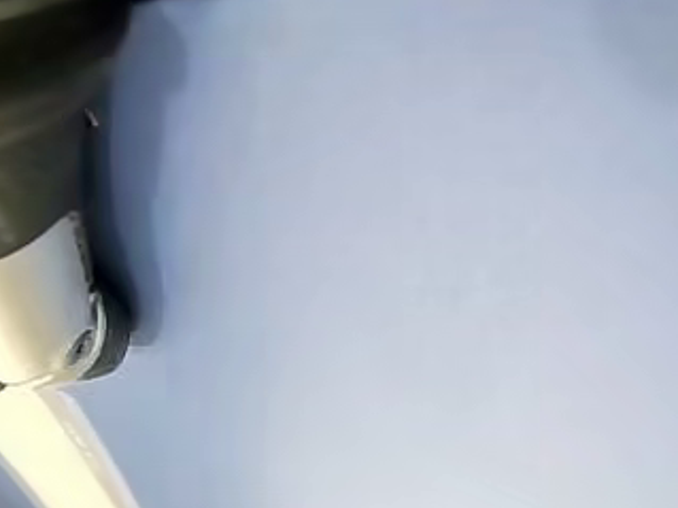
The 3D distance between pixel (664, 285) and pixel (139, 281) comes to 9.9 centimetres.
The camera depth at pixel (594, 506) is 13.4 centimetres.
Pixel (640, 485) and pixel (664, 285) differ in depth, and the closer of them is pixel (664, 285).
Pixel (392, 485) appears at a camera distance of 16.3 centimetres.
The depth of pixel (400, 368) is 13.5 centimetres.
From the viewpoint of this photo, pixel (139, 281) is 14.3 centimetres away.
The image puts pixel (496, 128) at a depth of 8.6 centimetres.
